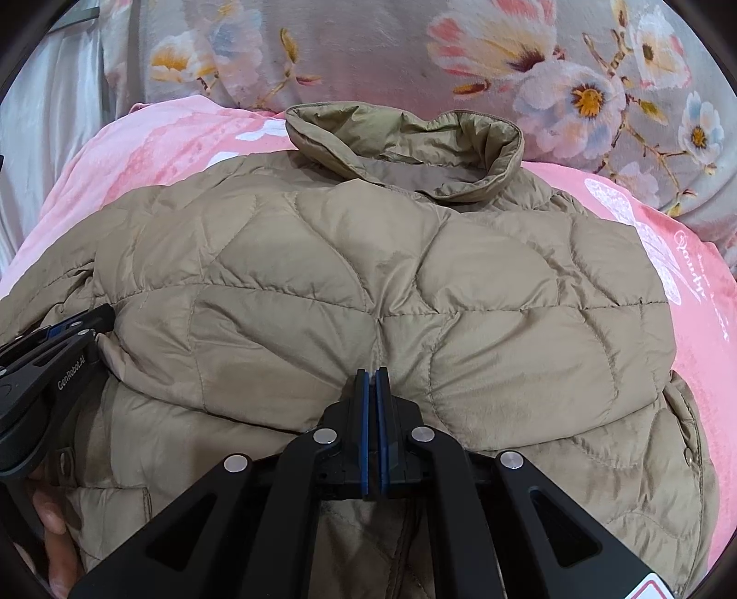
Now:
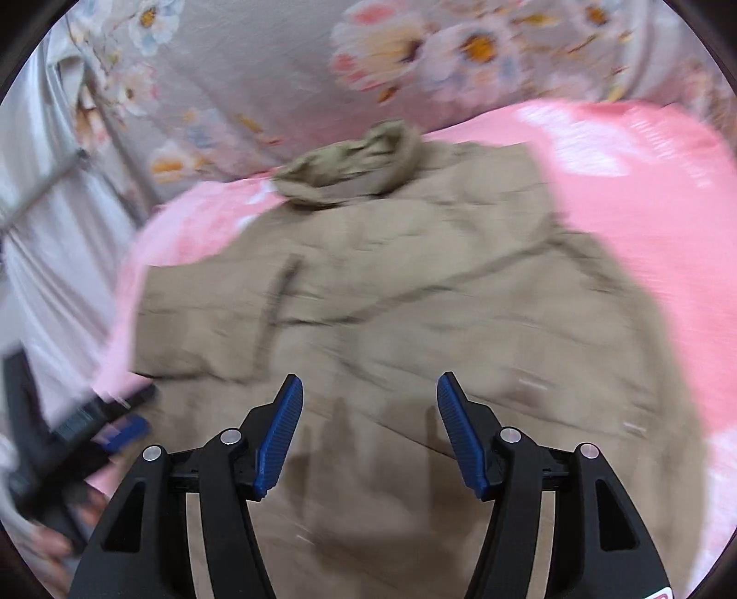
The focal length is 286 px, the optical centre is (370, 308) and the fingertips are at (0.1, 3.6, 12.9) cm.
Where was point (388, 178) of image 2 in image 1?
[477, 189]
